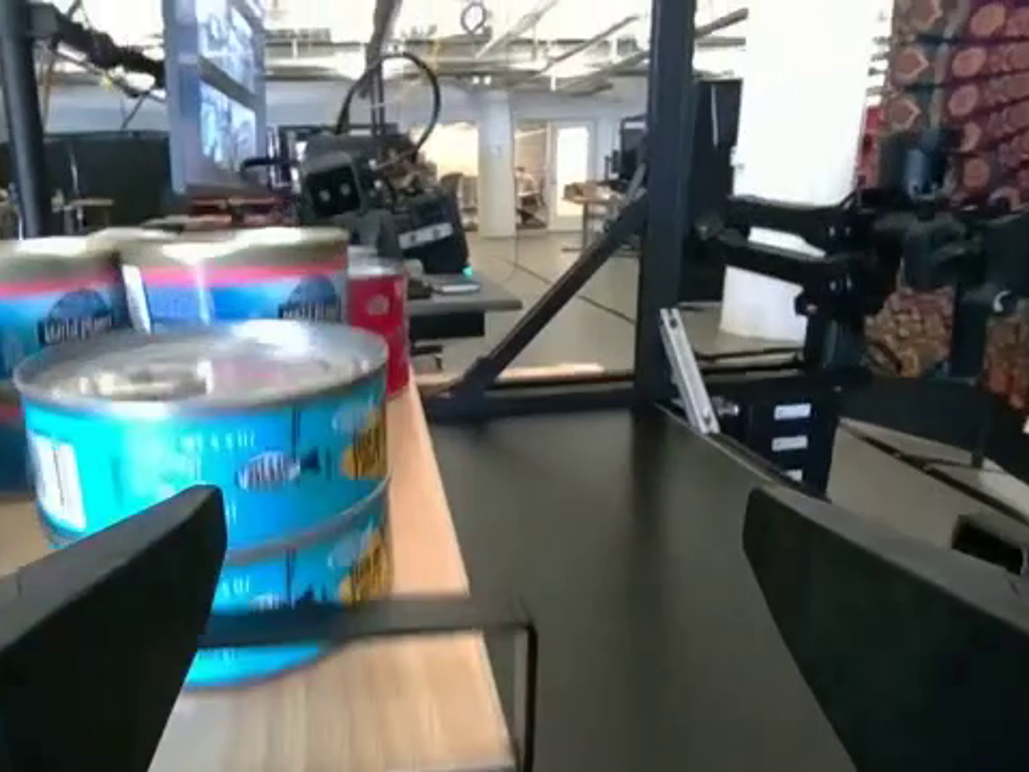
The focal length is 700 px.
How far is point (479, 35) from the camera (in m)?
4.479
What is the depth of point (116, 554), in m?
0.079
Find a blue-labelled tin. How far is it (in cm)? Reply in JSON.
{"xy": [232, 406], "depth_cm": 13.6}
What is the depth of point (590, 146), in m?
4.395
